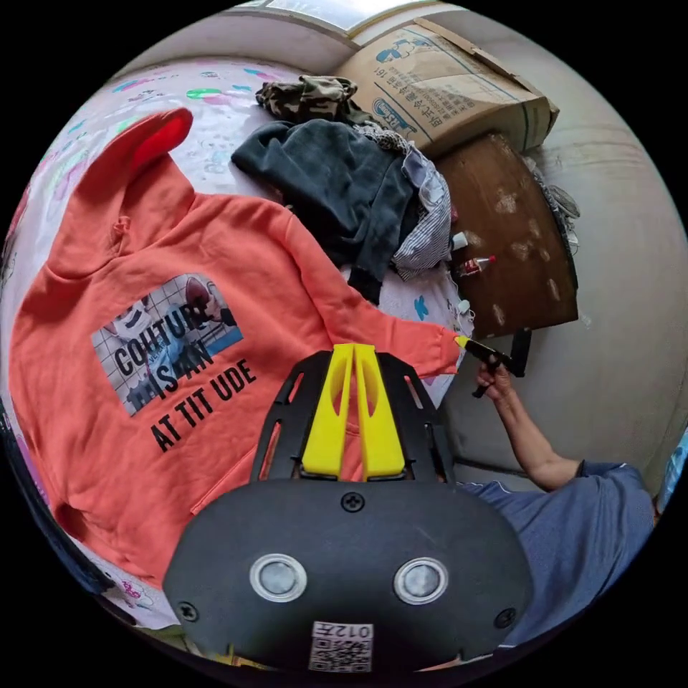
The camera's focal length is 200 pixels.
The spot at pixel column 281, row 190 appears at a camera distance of 34.4 cm.
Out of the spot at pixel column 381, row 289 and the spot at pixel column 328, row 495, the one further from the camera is the spot at pixel column 381, row 289.
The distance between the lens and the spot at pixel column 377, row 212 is 46.2 cm.
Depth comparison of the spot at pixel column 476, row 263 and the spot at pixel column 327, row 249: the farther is the spot at pixel column 476, row 263.
